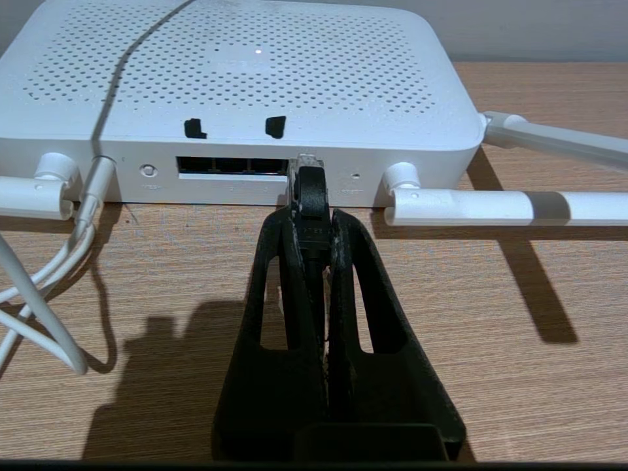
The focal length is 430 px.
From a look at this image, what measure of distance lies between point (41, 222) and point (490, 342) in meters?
0.20

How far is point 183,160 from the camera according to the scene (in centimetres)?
18.0

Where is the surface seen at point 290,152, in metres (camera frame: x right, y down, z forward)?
(-0.011, -0.034, 0.175)

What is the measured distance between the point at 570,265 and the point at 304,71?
15.5 centimetres

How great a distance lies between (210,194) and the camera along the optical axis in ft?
0.64

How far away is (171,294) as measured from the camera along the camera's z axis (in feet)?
0.56

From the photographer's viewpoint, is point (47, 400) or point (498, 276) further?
point (498, 276)

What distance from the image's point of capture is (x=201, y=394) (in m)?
0.15

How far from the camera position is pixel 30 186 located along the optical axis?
14.8 cm

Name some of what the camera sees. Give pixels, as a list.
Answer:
- ethernet cable (309, 197)

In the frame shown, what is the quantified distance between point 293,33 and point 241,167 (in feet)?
0.28

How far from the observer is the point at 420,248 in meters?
0.21

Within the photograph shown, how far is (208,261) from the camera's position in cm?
18.1

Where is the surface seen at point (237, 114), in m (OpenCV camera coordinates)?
(-0.033, -0.052, 0.178)

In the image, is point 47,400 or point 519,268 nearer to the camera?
point 47,400

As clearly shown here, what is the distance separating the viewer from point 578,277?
0.674 feet

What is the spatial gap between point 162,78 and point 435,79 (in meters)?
0.13
